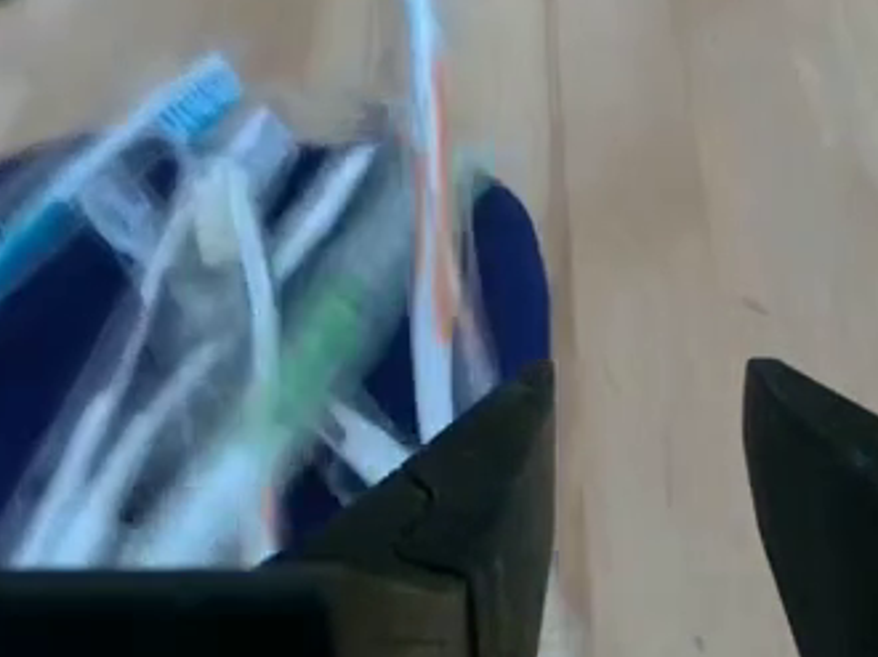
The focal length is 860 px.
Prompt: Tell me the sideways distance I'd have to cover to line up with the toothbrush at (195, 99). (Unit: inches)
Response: left: 4.8 in

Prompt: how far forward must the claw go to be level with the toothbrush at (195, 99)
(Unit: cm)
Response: 16.2 cm

